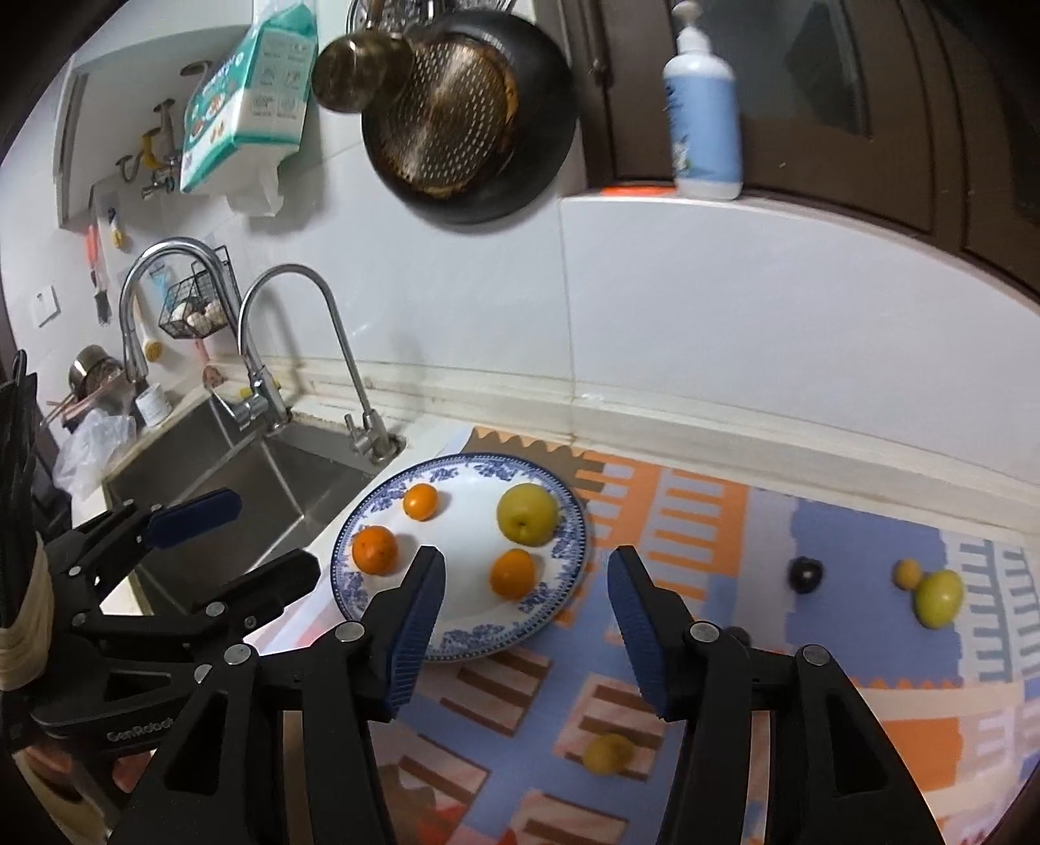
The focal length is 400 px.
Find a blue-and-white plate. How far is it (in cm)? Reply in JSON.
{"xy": [559, 579], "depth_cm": 28.2}
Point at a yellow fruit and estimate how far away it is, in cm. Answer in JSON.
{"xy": [608, 754], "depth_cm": 16.7}
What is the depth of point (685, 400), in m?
0.367
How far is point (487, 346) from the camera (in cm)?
43.5
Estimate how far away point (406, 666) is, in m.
0.076
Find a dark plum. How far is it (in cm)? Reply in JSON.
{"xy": [805, 574], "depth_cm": 23.6}
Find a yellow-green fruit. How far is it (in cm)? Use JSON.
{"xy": [527, 512], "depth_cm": 30.2}
